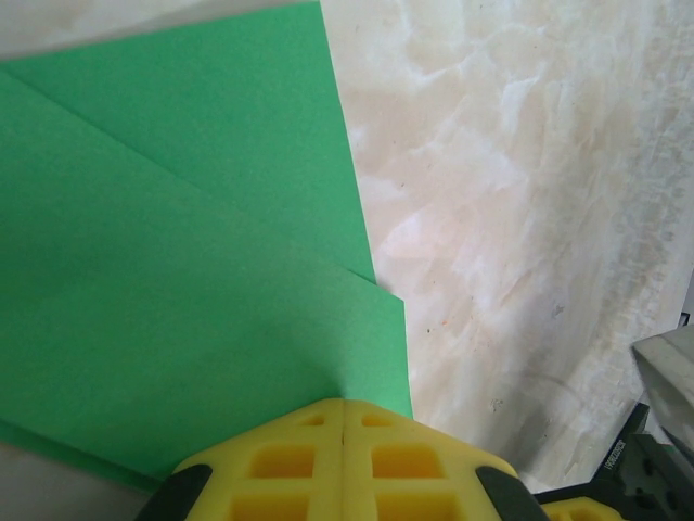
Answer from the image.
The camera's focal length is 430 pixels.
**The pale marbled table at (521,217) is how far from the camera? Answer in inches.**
It's about 5.3 inches away.

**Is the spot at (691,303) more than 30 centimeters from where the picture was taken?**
yes

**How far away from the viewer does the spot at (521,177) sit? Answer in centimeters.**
It's about 12.9 centimeters away.

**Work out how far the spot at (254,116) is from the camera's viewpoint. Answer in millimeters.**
About 61 millimeters from the camera.

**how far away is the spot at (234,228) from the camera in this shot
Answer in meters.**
Estimated at 0.063 meters.

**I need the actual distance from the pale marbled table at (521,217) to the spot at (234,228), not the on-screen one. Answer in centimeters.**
Close to 10.4 centimeters.

